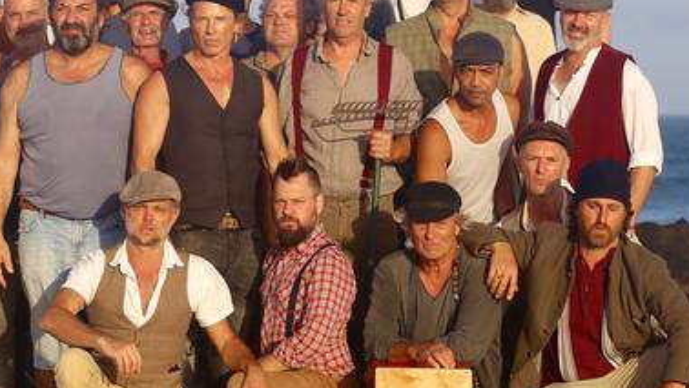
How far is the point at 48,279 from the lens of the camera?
6.94 m

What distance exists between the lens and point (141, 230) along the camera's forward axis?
6.58m

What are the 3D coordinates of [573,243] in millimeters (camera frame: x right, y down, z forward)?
(961, 207, 6912)

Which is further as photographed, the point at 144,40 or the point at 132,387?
the point at 144,40

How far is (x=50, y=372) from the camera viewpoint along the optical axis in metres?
6.97

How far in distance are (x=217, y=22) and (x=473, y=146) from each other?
123 cm

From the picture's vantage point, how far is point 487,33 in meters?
7.55

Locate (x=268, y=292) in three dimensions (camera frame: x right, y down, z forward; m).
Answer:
(-0.32, 0.42, 6.91)

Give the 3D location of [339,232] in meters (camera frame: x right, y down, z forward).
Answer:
(-0.02, 0.17, 7.33)

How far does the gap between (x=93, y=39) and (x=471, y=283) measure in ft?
6.33

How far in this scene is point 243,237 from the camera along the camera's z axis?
23.5 feet

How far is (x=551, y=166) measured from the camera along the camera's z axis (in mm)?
7021

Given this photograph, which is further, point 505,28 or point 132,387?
point 505,28

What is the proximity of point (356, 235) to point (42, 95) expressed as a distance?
155 cm

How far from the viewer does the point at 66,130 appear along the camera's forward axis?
6902 mm

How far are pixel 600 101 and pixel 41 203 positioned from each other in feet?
8.31

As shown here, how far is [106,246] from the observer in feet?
23.1

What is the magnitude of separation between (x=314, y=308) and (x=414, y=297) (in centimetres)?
42

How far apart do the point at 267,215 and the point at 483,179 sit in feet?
3.17

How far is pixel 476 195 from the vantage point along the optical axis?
7.17m
